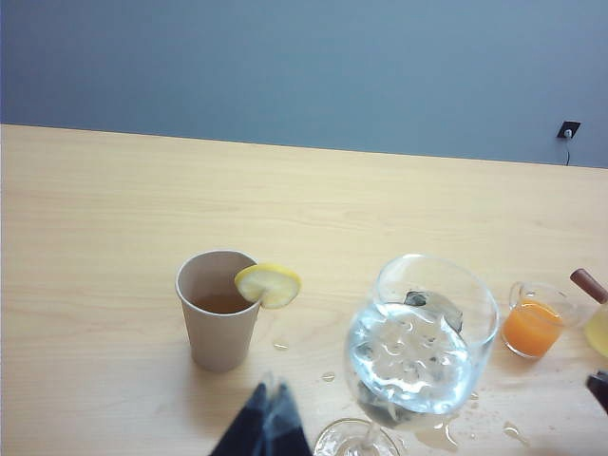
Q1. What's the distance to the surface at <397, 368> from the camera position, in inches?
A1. 10

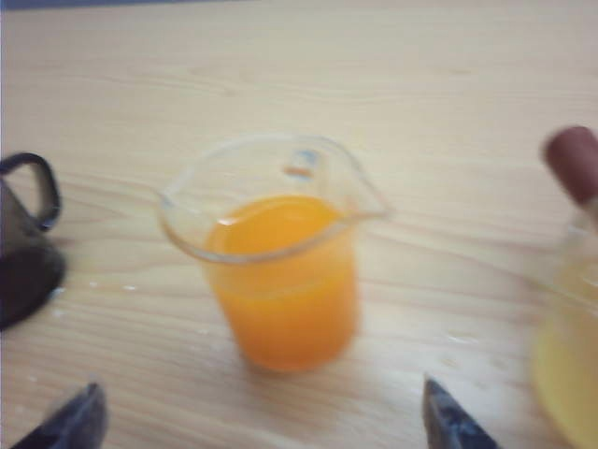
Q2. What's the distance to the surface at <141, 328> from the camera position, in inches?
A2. 7

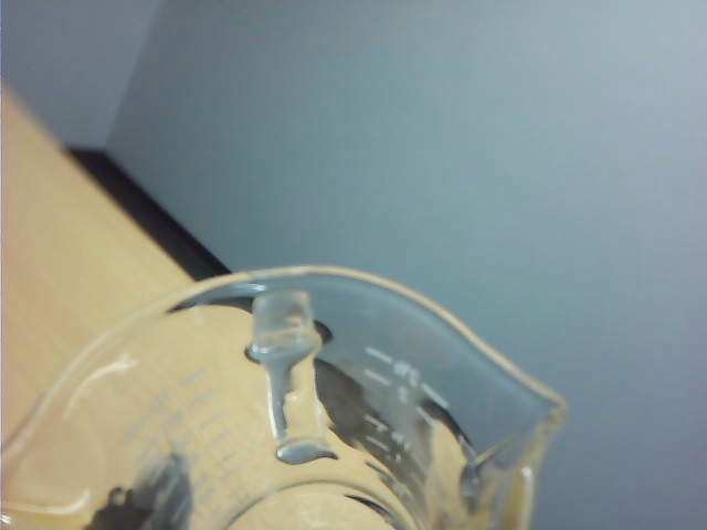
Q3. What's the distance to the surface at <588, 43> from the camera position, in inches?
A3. 48

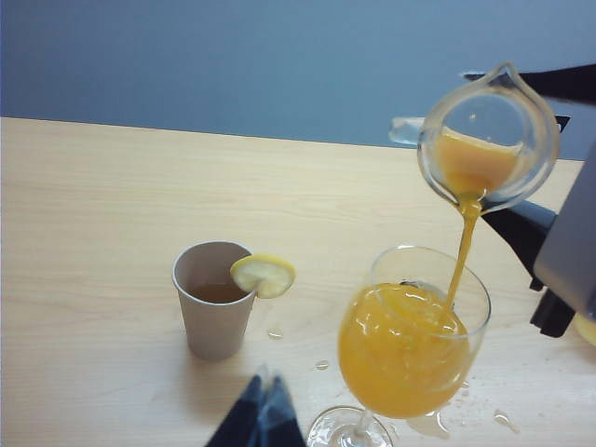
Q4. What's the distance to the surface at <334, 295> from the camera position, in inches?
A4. 19

